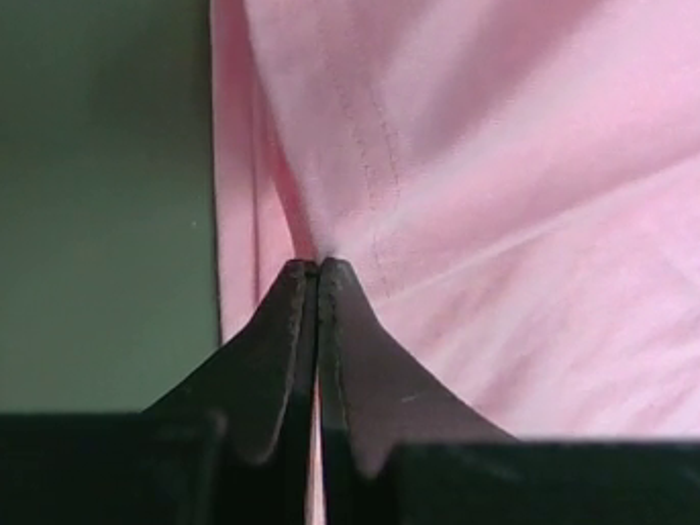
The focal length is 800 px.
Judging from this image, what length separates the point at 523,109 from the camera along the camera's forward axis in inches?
8.56

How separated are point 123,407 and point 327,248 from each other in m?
0.064

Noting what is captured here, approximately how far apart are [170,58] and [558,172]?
4.85 inches

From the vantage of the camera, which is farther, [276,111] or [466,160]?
[466,160]

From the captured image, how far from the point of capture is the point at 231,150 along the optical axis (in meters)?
0.186

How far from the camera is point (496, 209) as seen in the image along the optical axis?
0.760 feet

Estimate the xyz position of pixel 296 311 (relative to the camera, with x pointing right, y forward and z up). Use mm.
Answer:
(-8, 116, -7)

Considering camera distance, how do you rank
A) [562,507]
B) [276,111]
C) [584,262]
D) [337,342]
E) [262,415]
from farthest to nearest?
[584,262], [276,111], [337,342], [262,415], [562,507]

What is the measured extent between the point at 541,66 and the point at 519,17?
0.015 metres

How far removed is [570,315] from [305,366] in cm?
18.6

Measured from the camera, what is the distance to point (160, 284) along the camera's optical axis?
0.192 meters

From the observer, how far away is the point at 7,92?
0.518ft

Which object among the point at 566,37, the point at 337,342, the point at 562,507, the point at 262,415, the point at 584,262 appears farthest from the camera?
the point at 584,262

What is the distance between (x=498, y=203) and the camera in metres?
0.231

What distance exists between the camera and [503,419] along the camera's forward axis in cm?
26.6

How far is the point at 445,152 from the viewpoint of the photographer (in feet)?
0.684

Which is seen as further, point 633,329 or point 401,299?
point 633,329

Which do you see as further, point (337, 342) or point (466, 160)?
point (466, 160)

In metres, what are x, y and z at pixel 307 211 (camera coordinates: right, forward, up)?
(-0.010, 0.192, 0.012)

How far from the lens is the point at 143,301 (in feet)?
0.627

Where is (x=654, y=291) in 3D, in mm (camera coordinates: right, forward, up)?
(104, 282, -9)

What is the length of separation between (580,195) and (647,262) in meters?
0.045

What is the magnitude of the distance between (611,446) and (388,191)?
0.553 ft
